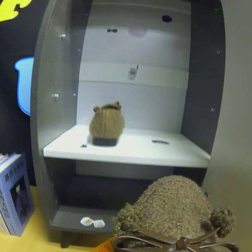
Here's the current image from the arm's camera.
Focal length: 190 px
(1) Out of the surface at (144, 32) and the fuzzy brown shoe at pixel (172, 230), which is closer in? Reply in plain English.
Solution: Of the surface at (144, 32) and the fuzzy brown shoe at pixel (172, 230), the camera is closer to the fuzzy brown shoe at pixel (172, 230).
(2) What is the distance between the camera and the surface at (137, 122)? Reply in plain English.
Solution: The distance between the lens and the surface at (137, 122) is 60.0 centimeters.
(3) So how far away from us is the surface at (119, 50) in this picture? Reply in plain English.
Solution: The range from the camera to the surface at (119, 50) is 54.8 centimeters.
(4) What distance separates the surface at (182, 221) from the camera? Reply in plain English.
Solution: The range from the camera to the surface at (182, 221) is 10.9 centimeters.
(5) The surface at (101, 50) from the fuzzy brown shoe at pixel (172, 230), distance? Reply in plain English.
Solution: The fuzzy brown shoe at pixel (172, 230) lies at a distance from the surface at (101, 50) of about 57.7 centimeters.
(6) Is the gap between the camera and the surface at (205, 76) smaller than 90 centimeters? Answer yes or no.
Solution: Yes.
